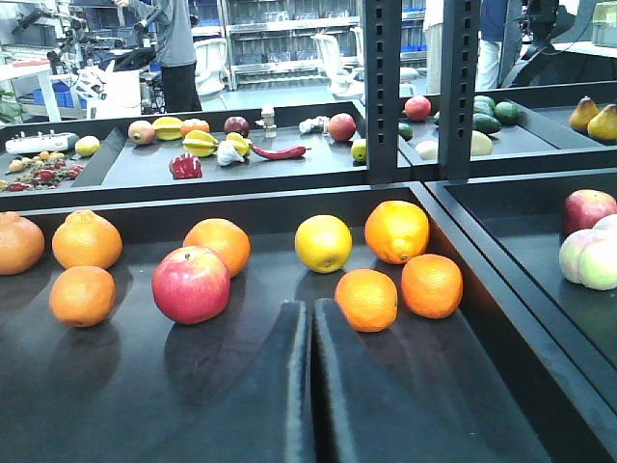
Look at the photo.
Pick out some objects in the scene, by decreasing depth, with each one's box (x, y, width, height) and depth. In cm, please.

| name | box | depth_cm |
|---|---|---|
| red apple | [404, 95, 28, 27] | 149.3 |
| red apple | [128, 120, 27, 25] | 145.9 |
| red apple | [328, 113, 29, 29] | 134.3 |
| green avocado | [472, 113, 29, 22] | 129.7 |
| red chili pepper | [250, 144, 58, 16] | 125.1 |
| red chili pepper | [170, 152, 32, 27] | 108.1 |
| red chili pepper | [8, 181, 22, 11] | 103.5 |
| orange fruit | [0, 211, 44, 64] | 74.9 |
| red apple | [562, 189, 55, 47] | 72.2 |
| orange fruit | [52, 209, 70, 60] | 71.4 |
| orange fruit | [364, 201, 65, 63] | 67.4 |
| orange fruit | [183, 218, 68, 59] | 67.3 |
| yellow lemon | [295, 215, 58, 59] | 66.4 |
| orange fruit | [49, 265, 67, 62] | 58.4 |
| red apple | [151, 246, 79, 79] | 56.6 |
| orange fruit | [401, 254, 62, 65] | 55.4 |
| orange fruit | [335, 269, 62, 63] | 53.6 |

